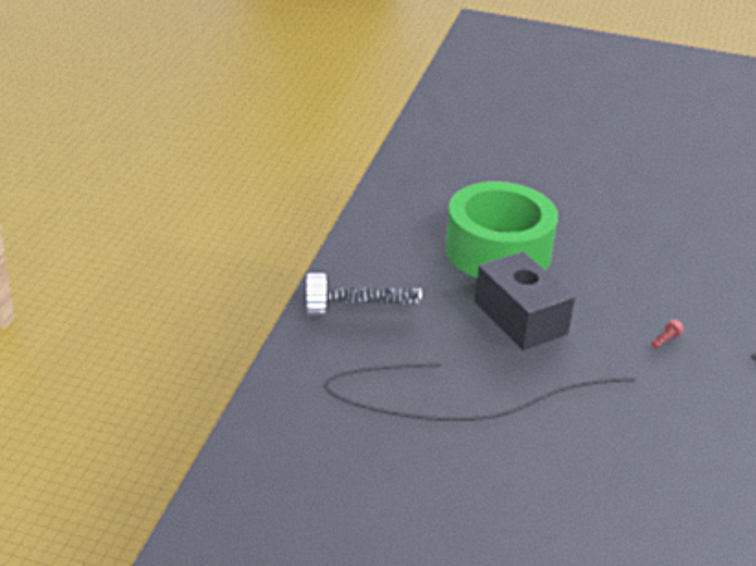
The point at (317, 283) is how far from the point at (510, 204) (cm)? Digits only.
24.2

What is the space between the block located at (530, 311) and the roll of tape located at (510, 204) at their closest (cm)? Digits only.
0.9

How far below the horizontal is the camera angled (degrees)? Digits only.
37

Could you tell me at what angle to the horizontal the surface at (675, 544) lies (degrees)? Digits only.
0

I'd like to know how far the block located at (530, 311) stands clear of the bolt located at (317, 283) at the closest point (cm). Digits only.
5.4

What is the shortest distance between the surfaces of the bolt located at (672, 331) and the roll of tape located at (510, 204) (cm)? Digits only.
13.4

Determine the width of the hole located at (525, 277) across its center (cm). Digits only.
2.4

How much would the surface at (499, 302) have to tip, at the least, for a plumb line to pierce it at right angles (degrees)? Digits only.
90

